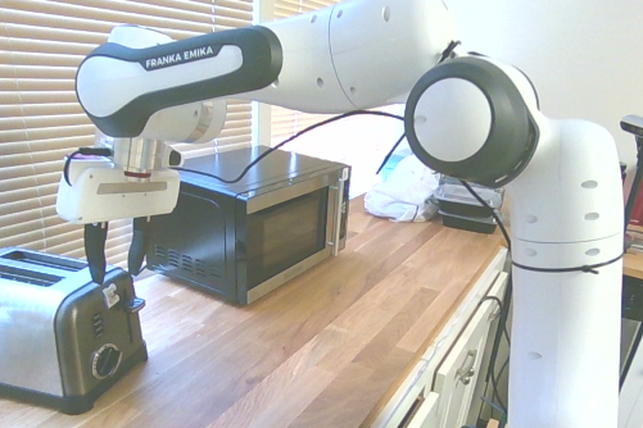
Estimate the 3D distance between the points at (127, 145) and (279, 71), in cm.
28.8
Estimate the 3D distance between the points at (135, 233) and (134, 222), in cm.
1.8
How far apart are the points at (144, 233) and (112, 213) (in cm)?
8.9
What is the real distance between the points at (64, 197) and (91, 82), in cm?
17.0
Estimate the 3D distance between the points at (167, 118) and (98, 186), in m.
0.155
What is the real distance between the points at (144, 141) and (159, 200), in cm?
12.1
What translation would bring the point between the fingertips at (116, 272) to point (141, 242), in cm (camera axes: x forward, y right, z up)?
1.8, 3.1, 4.7
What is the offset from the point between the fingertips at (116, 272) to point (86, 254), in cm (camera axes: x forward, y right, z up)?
-5.5, -1.3, 2.4
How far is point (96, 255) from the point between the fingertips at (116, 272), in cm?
6.4
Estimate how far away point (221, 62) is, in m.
0.499
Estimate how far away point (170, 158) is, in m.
0.742
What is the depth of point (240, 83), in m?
0.501
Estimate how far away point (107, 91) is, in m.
0.533
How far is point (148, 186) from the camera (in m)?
0.746
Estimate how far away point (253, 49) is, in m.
0.488
